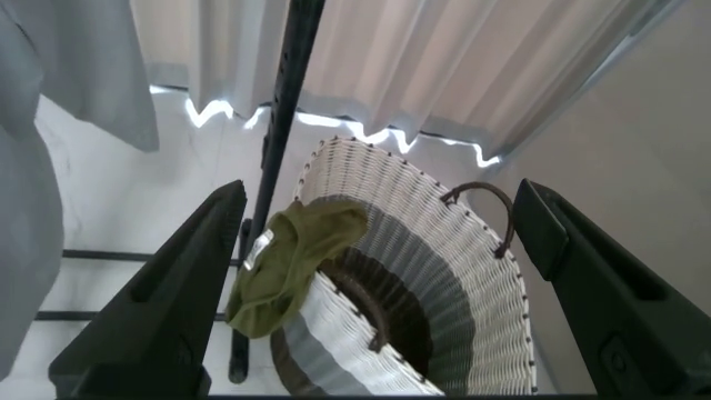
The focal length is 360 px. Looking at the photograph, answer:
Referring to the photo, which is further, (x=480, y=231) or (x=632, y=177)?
(x=632, y=177)

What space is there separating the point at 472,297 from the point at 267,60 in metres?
0.901

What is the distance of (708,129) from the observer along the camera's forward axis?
76.7cm

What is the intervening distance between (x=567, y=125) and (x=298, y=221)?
3.237ft

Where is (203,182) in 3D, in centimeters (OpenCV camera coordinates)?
(-43.2, -5.8, 105.5)

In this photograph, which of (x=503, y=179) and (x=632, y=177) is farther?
(x=503, y=179)

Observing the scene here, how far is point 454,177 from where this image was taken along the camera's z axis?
143.9 centimetres

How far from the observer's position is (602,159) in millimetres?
956

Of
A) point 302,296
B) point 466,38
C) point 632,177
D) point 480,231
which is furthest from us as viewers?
point 466,38

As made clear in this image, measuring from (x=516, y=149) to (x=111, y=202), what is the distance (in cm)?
121.3

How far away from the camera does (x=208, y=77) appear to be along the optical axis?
1.126m

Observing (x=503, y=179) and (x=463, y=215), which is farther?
(x=503, y=179)

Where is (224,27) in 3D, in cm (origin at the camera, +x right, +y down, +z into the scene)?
(-36.4, -50.6, 103.3)

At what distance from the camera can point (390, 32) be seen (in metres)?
1.127

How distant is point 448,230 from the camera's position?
2.273 feet

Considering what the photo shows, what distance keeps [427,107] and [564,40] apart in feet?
1.655

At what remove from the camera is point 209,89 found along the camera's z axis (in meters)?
1.161

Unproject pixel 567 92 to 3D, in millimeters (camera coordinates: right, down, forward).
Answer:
(773, -395, 1280)

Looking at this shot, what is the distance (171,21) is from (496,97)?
1147 mm

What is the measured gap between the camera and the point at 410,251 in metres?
0.795

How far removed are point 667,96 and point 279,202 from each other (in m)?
1.034

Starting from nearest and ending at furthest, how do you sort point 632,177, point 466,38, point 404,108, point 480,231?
point 480,231 < point 632,177 < point 466,38 < point 404,108

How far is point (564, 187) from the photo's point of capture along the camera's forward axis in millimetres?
1041
